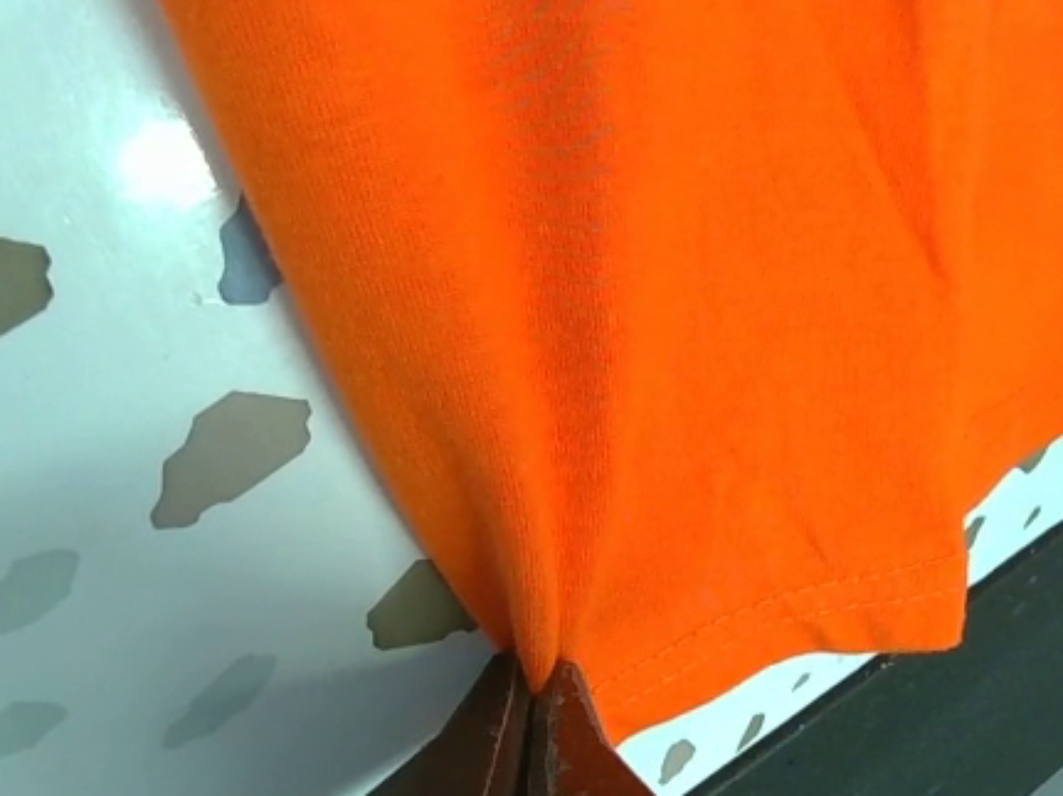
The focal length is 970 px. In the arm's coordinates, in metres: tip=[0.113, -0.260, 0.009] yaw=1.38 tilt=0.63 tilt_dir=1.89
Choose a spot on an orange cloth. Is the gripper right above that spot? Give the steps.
Orange cloth: at (701, 242)
Where the gripper would land: (526, 664)
Gap right in the picture ≈ 0.028 m
Gap up in the picture ≈ 0.061 m
Picture right, in the arm's axes = (cos(yaw), sin(yaw)) = (cos(1.38), sin(1.38)) = (0.190, 0.982)
Picture up, in the arm's axes = (-sin(yaw), cos(yaw)) = (-0.982, 0.190)
Move = gap right × picture right + gap up × picture up = 0.028 × (0.190, 0.982) + 0.061 × (-0.982, 0.190) = (-0.055, 0.039) m
Target = tip + move = (0.113, -0.260) + (-0.055, 0.039) = (0.058, -0.221) m
Length of the move = √((-0.055)² + 0.039²) = 0.067 m
Lined up (within 0.02 m)? 0.067 ≥ 0.02, so no
